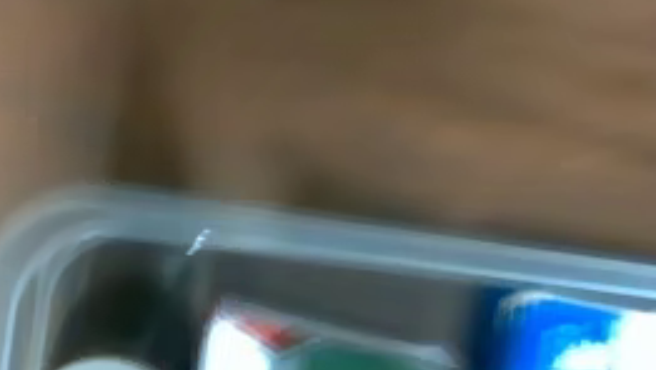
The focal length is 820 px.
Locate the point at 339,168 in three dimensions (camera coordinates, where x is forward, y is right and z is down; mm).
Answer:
(260, 2, -5)

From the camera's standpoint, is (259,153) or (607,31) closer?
(259,153)

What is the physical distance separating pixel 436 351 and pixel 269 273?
0.190 feet

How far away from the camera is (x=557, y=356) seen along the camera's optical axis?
0.240 meters

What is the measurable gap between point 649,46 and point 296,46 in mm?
112

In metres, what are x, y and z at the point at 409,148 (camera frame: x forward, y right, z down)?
(0.265, 0.024, -0.011)

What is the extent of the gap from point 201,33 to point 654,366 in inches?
6.40

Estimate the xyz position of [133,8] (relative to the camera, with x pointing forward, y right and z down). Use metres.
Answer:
(0.248, -0.060, -0.054)

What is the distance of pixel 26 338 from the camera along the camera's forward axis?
23.7 cm

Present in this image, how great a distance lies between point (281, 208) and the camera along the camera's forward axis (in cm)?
25.5

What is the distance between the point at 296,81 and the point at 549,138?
8.2cm

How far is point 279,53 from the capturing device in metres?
0.257

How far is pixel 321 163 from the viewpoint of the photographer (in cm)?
25.9

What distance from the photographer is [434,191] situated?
266mm

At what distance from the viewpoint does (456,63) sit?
26.9 centimetres

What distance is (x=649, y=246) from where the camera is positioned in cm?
28.1

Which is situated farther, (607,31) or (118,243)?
(607,31)

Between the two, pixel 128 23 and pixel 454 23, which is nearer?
pixel 128 23

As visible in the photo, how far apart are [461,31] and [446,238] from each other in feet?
0.212

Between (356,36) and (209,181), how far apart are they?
0.210ft

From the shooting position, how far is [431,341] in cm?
26.4
